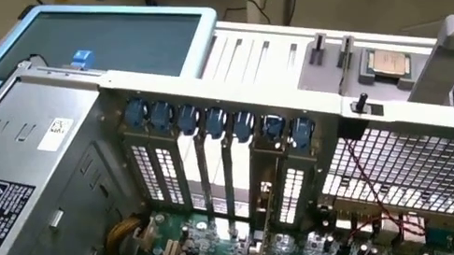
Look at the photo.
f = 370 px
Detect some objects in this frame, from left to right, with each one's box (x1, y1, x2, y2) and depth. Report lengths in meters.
1. small blue plastic clip: [71, 50, 94, 69]; 0.276 m
2. small blue plastic clip: [124, 98, 148, 128]; 0.270 m
3. small blue plastic clip: [149, 102, 173, 134]; 0.265 m
4. small blue plastic clip: [177, 105, 199, 135]; 0.262 m
5. small blue plastic clip: [206, 107, 226, 139]; 0.257 m
6. small blue plastic clip: [234, 111, 254, 143]; 0.253 m
7. small blue plastic clip: [262, 115, 285, 141]; 0.256 m
8. small blue plastic clip: [291, 118, 314, 150]; 0.246 m

